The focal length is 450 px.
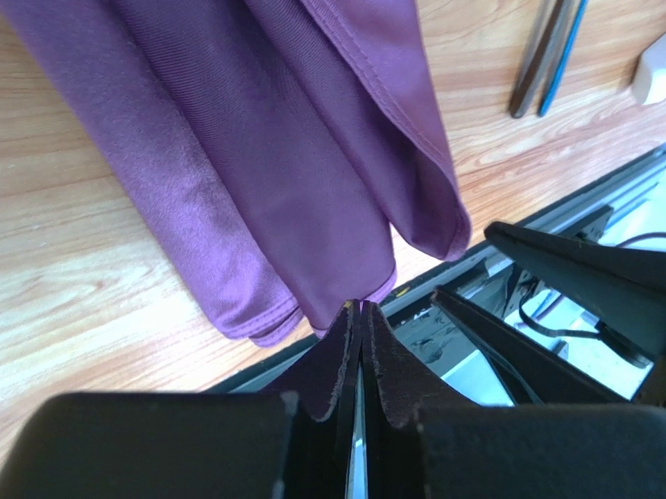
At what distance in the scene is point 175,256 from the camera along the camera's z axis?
0.153m

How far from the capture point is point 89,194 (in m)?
0.132

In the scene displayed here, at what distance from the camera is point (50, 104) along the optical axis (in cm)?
11.4

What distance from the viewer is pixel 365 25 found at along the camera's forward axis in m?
0.122

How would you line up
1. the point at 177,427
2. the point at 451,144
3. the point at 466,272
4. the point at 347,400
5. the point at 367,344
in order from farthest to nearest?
the point at 466,272
the point at 451,144
the point at 367,344
the point at 347,400
the point at 177,427

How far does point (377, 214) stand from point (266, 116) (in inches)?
2.53

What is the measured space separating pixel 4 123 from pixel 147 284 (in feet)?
0.218

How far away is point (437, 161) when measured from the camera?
15.0cm

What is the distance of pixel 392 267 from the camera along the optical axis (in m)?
0.208

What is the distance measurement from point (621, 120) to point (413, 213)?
329mm

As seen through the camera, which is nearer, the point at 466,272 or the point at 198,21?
the point at 198,21

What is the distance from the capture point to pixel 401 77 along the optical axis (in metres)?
0.135

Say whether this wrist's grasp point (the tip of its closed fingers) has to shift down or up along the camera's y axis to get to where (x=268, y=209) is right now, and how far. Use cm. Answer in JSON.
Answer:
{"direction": "up", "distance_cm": 3.4}

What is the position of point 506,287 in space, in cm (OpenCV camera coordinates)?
(16.1, 3.5, 40.7)

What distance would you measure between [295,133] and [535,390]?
0.108 metres

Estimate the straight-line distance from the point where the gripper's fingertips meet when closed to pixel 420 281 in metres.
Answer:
0.165

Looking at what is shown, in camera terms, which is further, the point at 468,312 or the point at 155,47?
the point at 468,312

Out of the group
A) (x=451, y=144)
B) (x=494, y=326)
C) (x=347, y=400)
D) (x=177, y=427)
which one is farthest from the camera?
(x=451, y=144)

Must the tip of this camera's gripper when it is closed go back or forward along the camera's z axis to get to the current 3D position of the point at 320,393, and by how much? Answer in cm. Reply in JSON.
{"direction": "back", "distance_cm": 7.3}

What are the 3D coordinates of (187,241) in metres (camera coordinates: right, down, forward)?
(-0.047, -0.003, 0.151)

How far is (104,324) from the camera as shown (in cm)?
15.8

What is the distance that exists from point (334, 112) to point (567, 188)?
1.080 ft

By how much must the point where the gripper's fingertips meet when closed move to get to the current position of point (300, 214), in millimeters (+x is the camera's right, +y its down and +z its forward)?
(-21, -33, 14)

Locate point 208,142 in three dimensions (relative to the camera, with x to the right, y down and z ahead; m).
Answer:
(-0.036, -0.031, 0.135)

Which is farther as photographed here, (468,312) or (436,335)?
(436,335)

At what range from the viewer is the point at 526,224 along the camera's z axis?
1.231 ft

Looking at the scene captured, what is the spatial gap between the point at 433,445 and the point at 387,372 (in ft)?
0.187
